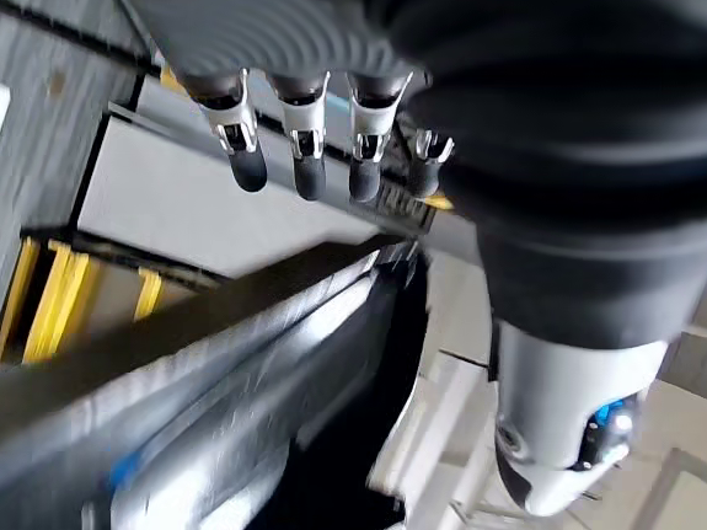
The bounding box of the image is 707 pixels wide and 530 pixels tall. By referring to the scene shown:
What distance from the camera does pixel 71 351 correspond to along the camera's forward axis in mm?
94

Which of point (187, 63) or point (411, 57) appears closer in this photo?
point (411, 57)

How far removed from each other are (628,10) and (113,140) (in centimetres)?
209.8

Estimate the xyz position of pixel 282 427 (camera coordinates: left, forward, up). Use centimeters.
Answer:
(3.4, 17.4, -7.8)

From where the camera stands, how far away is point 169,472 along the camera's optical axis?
0.124m

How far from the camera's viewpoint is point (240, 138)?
14.1 cm

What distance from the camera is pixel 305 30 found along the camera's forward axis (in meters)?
0.073

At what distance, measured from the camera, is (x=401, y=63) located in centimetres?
7.7

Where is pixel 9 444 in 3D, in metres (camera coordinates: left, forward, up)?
(0.070, 0.074, -0.036)

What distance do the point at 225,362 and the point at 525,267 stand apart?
101 mm

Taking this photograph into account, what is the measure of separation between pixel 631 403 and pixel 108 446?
4.78 inches

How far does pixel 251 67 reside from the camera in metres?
0.094

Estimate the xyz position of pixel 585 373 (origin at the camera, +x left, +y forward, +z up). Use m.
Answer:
(-0.038, 0.060, -0.018)

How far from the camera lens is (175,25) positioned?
0.250 feet

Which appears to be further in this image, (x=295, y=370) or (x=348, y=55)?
(x=295, y=370)

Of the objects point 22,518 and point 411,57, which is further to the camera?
point 22,518

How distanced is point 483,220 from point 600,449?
0.168ft

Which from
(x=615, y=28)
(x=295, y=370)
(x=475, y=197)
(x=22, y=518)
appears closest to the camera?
(x=615, y=28)

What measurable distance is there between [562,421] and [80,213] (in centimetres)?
210.0

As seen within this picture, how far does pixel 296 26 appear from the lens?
72 millimetres

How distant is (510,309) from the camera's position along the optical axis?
6.4 centimetres

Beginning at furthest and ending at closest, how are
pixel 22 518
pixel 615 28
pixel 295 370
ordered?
pixel 295 370 → pixel 22 518 → pixel 615 28

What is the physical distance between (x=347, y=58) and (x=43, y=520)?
0.130 meters
